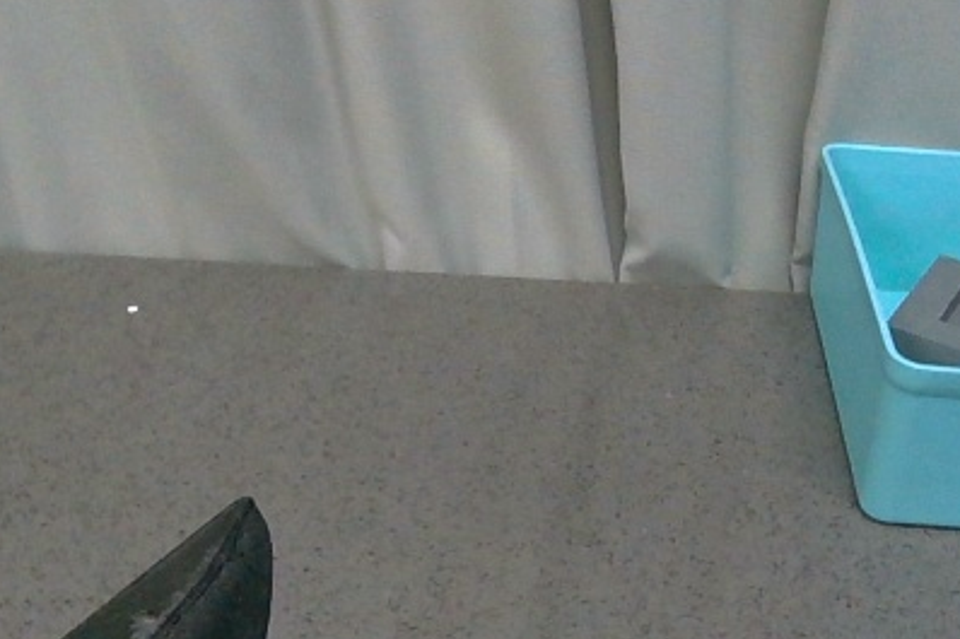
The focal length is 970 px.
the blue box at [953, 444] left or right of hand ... Right.
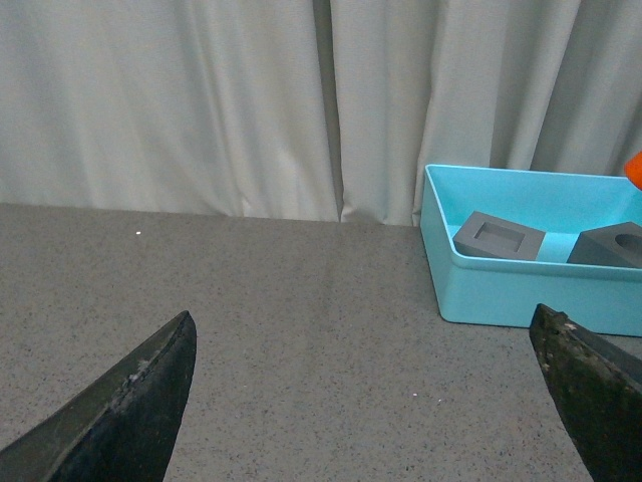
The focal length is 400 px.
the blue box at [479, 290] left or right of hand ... Right.
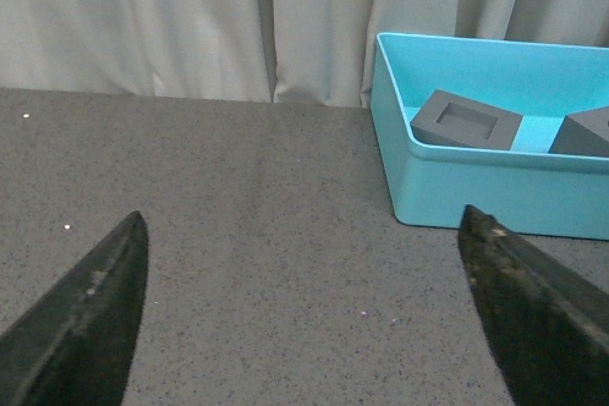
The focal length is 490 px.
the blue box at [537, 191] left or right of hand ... Right.
